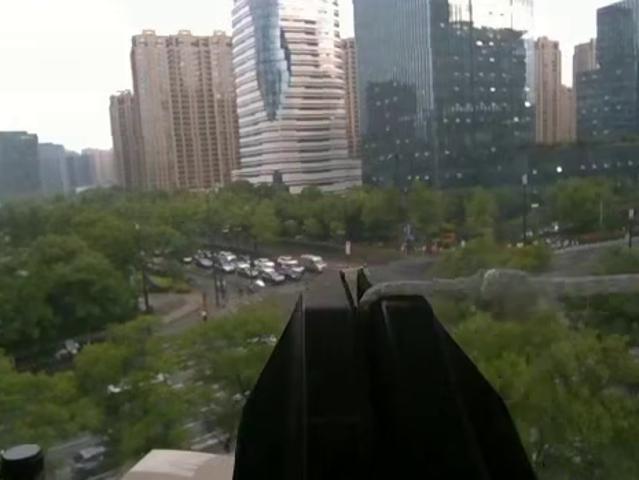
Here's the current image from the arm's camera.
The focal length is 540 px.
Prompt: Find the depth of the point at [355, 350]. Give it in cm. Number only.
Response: 7

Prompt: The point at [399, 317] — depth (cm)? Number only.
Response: 8

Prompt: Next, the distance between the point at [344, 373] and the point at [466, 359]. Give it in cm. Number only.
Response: 2

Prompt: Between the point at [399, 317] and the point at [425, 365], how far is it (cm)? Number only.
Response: 1

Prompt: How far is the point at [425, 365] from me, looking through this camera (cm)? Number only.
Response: 7

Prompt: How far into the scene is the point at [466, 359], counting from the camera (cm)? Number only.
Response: 7

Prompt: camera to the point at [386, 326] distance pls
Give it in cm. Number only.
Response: 8

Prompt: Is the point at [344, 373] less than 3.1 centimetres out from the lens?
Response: nope

